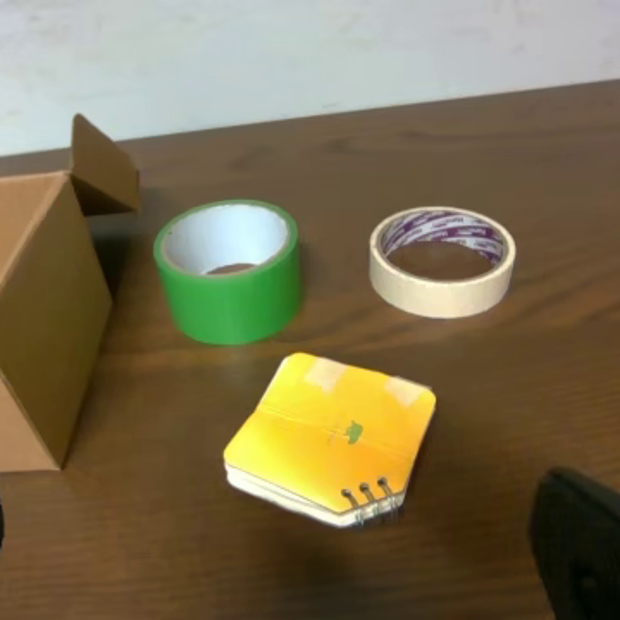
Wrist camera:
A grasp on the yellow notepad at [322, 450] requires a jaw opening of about 7.9cm.
